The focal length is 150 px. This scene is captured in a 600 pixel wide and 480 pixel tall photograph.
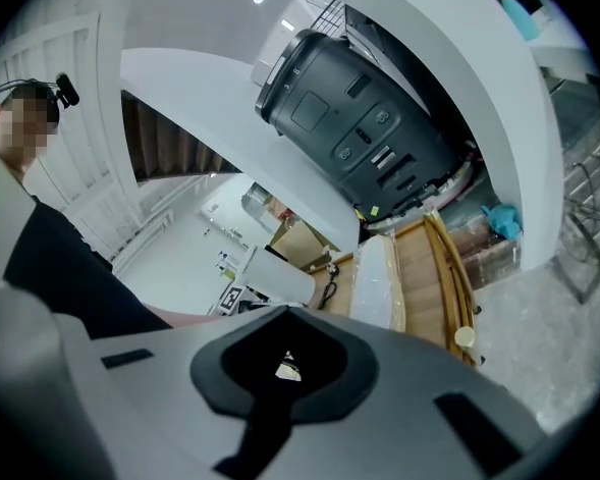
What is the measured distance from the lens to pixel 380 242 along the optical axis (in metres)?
0.35

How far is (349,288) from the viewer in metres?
0.39

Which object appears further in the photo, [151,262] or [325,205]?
[151,262]

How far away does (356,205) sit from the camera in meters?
0.87

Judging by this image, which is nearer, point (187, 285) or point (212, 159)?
point (212, 159)

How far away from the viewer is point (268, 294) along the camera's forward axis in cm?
48.6

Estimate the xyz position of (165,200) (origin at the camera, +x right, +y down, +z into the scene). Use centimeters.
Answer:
(-225.1, -65.1, 201.8)

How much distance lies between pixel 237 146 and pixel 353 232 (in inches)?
34.01

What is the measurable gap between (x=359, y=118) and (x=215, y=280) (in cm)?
301.2

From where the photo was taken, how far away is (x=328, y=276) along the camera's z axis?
50.4 cm

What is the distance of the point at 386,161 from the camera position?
0.60 meters

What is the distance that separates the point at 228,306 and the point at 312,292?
31.0 centimetres

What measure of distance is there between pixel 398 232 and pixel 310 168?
0.85 meters

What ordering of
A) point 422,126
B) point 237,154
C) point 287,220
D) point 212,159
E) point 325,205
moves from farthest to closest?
point 212,159, point 287,220, point 325,205, point 237,154, point 422,126

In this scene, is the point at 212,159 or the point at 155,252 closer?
the point at 212,159

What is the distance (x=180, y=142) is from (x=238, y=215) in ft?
5.73

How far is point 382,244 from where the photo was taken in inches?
13.44

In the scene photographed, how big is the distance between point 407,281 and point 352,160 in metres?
0.60

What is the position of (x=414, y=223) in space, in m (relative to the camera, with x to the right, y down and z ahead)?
(0.263, -0.035, 0.310)

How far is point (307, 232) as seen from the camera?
3.003 ft

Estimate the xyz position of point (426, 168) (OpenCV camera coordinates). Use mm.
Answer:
(584, -320, 556)

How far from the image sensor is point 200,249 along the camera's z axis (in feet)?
8.55

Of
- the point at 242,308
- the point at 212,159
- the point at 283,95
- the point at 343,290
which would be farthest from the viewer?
the point at 212,159
